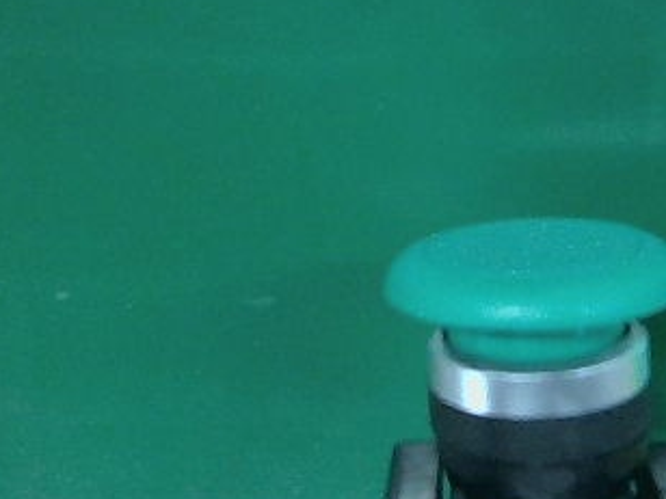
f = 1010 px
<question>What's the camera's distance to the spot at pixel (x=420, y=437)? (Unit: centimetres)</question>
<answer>18.7 centimetres</answer>
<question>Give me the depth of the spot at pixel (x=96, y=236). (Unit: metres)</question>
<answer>0.188 metres</answer>
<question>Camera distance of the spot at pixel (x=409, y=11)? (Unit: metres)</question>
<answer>0.165 metres</answer>
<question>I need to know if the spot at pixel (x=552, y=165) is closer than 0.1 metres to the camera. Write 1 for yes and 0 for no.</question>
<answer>0</answer>
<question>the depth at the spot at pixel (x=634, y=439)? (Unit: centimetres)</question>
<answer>14.2 centimetres</answer>
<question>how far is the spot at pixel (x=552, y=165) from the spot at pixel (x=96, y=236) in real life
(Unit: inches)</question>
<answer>3.2 inches</answer>
